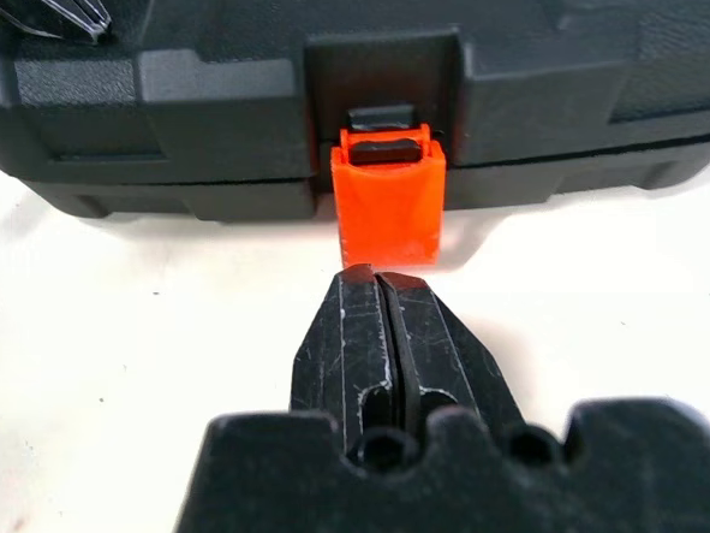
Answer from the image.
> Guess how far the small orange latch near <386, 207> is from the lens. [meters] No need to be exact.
roughly 0.12 meters
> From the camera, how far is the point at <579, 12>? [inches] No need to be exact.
roughly 4 inches
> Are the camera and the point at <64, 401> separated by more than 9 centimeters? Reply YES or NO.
YES
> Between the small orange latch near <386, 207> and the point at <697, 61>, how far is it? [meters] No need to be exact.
roughly 0.08 meters
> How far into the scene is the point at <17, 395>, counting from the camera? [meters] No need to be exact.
roughly 0.13 meters
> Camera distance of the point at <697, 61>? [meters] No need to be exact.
roughly 0.11 meters
